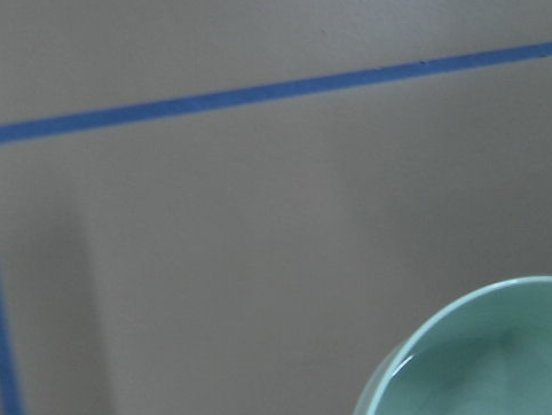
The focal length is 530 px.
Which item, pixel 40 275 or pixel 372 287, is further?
pixel 372 287

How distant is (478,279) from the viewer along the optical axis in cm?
31.3

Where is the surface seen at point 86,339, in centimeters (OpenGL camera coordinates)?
(-9.5, -6.6, -27.5)

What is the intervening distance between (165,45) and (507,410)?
10.01 inches

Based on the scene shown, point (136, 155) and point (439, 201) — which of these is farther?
point (439, 201)

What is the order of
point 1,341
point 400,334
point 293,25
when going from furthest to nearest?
point 293,25, point 400,334, point 1,341

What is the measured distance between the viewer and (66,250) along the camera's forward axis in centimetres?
28.1

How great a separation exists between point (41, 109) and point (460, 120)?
0.802 feet

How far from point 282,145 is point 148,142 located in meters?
0.074

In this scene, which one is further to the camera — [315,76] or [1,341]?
[315,76]

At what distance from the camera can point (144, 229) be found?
0.289 metres

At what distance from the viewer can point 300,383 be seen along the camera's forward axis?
28.7cm

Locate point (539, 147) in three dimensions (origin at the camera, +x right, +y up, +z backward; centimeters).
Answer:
(17.1, 3.9, -33.6)

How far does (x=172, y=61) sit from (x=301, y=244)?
12.8cm

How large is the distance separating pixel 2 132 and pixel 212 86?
0.112 m

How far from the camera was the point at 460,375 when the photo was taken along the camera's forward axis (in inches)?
8.38

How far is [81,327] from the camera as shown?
0.276 metres

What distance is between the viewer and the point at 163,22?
31.1 centimetres

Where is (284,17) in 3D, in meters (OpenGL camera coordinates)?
(0.005, 0.115, -0.323)

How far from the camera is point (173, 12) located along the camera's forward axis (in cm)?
31.3

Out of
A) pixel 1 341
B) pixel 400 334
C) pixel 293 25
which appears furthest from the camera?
pixel 293 25

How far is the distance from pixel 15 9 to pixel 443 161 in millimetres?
259

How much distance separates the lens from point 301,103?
0.315 meters
